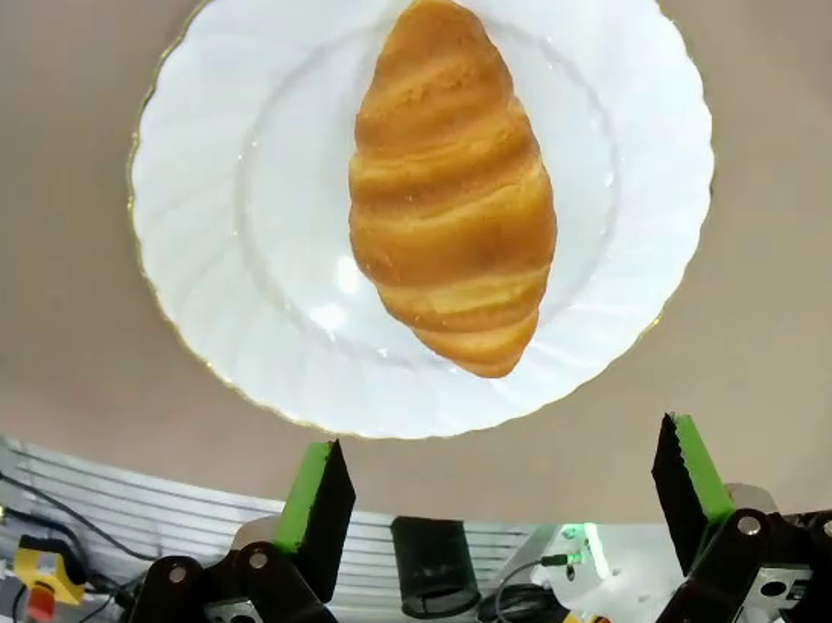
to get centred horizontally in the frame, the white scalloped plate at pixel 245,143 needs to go right.
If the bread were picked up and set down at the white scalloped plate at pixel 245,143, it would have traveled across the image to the left.
